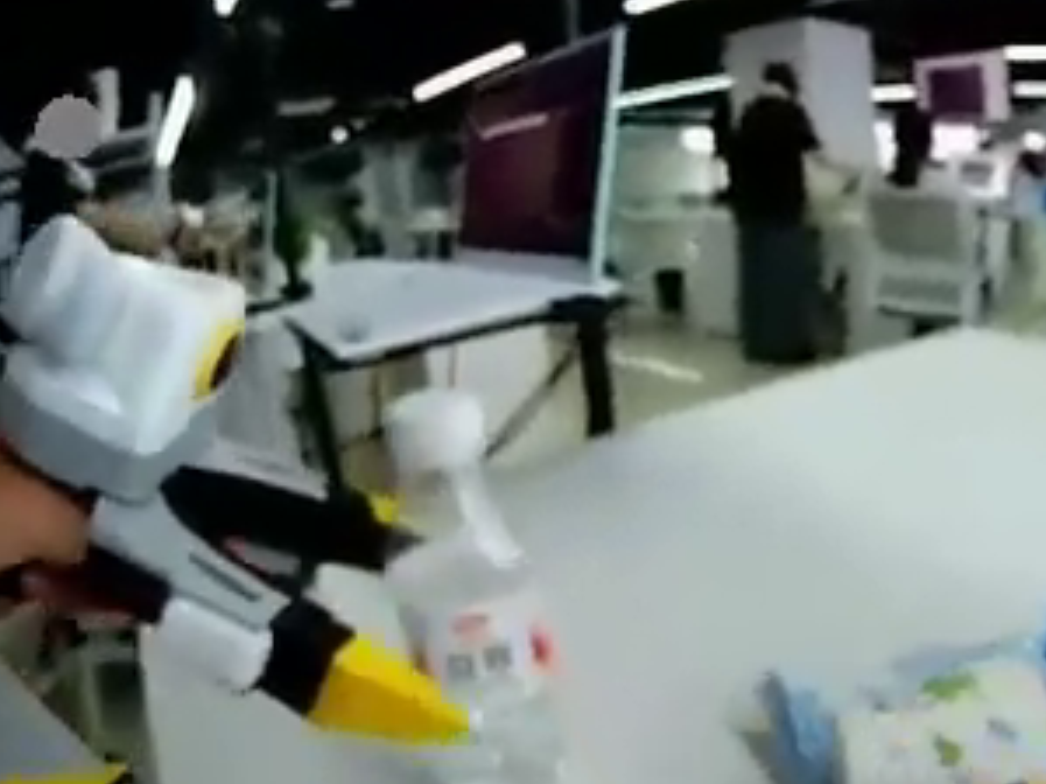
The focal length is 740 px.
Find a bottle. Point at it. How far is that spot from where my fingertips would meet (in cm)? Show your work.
Where the fingertips would meet: at (618, 768), depth ≈ 12.8 cm
Bottle: at (467, 593), depth ≈ 24.8 cm
Ahead = object depth − fingertip depth = 24.8 − 12.8 = 12.0 cm
Right of the fingertips ≈ -4.2 cm
Down from the fingertips ≈ -1.2 cm
Straight-line distance = √(ahead² + right² + down²) = √(12.0² + (-4.2)² + (-1.2)²) = 12.8 cm
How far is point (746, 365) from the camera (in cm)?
377.7
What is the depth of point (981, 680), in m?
0.229
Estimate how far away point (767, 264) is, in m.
3.398
